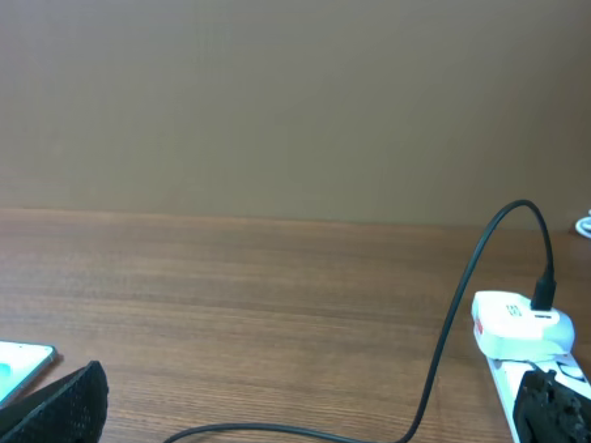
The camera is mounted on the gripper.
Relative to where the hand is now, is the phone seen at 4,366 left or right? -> Left, I think.
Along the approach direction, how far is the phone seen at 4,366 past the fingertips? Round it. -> Around 20 cm forward.
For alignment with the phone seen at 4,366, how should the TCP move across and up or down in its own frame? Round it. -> It's 26 cm left and 17 cm down in the gripper's frame.
